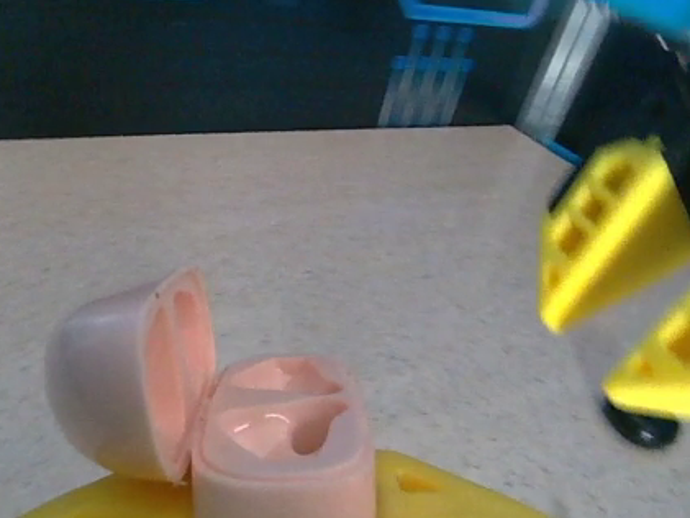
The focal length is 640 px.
Query: the open charging case at (281, 515) further from lens than the spot at (466, 336)
Reply YES or NO.
Result: NO
Query: What's the depth of the spot at (290, 266) in this frame? Round it. Use a full sentence.
Result: The distance between the camera and the spot at (290, 266) comes out to 52 cm.
Query: Okay, the spot at (382, 399) versus the spot at (295, 400): which one's closer to the camera? Use a full sentence.
Result: In the comparison between the spot at (382, 399) and the spot at (295, 400), the closer to the camera is the spot at (295, 400).
Query: How far away does the spot at (377, 413) sit from the point where this was shot? Round it. Use a full sentence.
Result: From the viewpoint of this photo, the spot at (377, 413) is 42 cm away.
Query: Not the pixel distance, the real one: how far is the open charging case at (281, 515) from the spot at (377, 413)? Round it. Use a full sentence.
Result: The straight-line distance between the open charging case at (281, 515) and the spot at (377, 413) is 36 cm.
Query: What depth would a depth sensor at the camera report for the spot at (494, 508)? Round it. Use a full sentence.
Result: The camera sees the spot at (494, 508) at a depth of 7 cm.
Query: So is the spot at (179, 220) further from the camera than 20 cm, would you say? Reply YES or NO.
Result: YES
